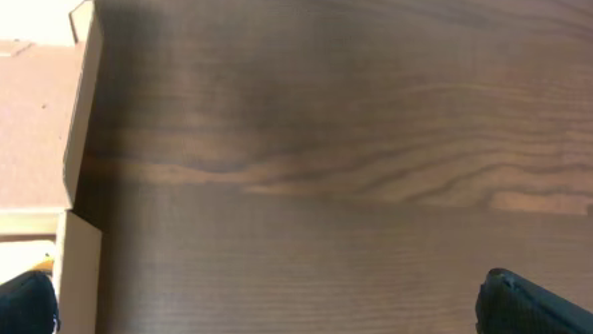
**Question:** Are the camera and point (592, 103) separated by more than 0.8 m?
**Answer:** no

**Question:** Length of the straight line joining point (413, 159) and point (295, 301)?
**Answer:** distance from point (413, 159) to point (295, 301) is roughly 0.164 m

**Question:** Say the depth of point (44, 71).
**Answer:** From the lens, point (44, 71) is about 0.275 m away.

**Question:** How far would I have to move to get from point (44, 71) to point (166, 295) in a straight line?
**Answer:** From point (44, 71) to point (166, 295) it is 0.183 m.

